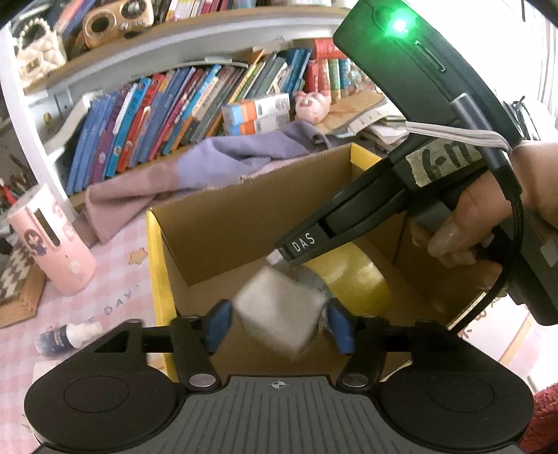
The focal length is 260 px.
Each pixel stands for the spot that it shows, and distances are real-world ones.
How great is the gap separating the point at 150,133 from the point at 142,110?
59 mm

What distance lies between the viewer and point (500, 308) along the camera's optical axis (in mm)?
223

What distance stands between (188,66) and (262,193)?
1.332 feet

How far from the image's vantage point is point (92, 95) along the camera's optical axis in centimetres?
39.9

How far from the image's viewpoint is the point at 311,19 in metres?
0.468

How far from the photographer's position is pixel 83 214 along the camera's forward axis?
407mm

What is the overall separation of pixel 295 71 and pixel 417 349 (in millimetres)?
656

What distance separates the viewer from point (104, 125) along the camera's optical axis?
43.0 centimetres

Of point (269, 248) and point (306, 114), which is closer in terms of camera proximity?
point (269, 248)

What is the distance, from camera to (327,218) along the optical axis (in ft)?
0.455

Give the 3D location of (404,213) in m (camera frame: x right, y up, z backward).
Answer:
(0.126, 0.028, -0.244)

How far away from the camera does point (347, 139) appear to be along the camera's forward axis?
54.3 centimetres

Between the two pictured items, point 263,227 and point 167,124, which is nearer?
point 263,227

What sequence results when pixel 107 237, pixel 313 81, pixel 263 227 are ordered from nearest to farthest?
pixel 263 227 < pixel 107 237 < pixel 313 81

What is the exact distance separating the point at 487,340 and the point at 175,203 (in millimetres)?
357

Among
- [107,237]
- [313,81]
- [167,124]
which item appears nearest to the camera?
[107,237]

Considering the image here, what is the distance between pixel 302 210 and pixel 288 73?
435 millimetres

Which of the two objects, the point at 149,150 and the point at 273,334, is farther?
the point at 149,150

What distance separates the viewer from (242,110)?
490 millimetres

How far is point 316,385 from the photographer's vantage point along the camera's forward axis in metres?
0.059

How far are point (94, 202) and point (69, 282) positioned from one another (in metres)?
0.168

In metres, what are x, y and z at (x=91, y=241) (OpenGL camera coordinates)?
(-0.343, 0.000, -0.384)

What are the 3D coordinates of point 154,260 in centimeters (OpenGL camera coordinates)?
(-9.4, -1.4, -17.8)
